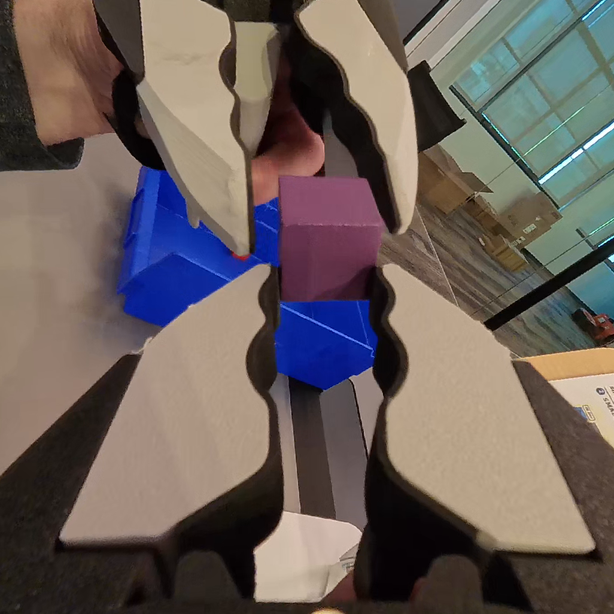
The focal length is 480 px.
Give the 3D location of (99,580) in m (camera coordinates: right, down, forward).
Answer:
(-0.024, 0.033, 0.059)

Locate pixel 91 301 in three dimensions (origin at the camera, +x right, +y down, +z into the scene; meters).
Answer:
(-0.192, -0.005, 0.447)

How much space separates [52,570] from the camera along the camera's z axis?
6.0cm

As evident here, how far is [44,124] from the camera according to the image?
0.249 meters

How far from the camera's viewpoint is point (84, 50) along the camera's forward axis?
0.222 meters

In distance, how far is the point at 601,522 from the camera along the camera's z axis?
6.3cm

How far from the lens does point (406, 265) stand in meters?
3.314

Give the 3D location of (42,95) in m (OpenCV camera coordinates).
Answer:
(-0.127, -0.103, 0.241)

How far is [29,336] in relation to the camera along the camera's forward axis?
1.271 ft

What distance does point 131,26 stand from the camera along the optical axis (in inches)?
5.66

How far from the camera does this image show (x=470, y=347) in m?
0.094

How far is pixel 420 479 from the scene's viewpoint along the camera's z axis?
69mm
